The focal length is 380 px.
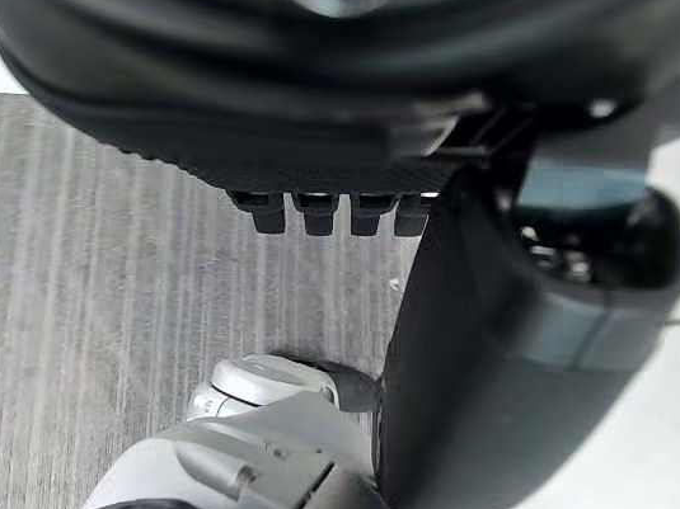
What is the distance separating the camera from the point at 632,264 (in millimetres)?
43

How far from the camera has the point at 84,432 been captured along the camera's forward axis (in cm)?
52.7

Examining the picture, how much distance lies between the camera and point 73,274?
22.89 inches

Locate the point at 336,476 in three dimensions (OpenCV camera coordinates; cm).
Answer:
(-0.1, 6.0, 9.8)

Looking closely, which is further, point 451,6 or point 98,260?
point 98,260

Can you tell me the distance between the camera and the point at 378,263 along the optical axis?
64.9cm

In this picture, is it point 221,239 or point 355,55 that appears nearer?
point 355,55

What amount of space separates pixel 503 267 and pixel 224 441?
0.277ft

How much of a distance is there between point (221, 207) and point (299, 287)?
0.186 meters

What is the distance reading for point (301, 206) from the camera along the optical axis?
10.9cm

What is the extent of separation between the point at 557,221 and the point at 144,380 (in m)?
0.631

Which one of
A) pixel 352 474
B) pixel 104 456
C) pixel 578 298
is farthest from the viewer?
pixel 104 456

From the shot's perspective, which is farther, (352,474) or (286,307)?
(286,307)

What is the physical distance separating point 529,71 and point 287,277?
59.3 centimetres

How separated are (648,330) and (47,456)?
0.710 meters

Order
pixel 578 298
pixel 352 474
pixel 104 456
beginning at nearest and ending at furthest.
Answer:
pixel 578 298 < pixel 352 474 < pixel 104 456

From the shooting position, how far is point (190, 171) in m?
0.074

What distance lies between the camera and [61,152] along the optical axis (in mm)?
630

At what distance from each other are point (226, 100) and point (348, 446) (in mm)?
112

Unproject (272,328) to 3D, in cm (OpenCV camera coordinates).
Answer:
(-10.7, 11.9, 59.9)

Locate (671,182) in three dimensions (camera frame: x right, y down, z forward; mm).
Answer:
(204, -44, 240)

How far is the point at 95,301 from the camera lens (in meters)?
0.575

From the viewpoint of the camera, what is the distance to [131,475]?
0.278 feet
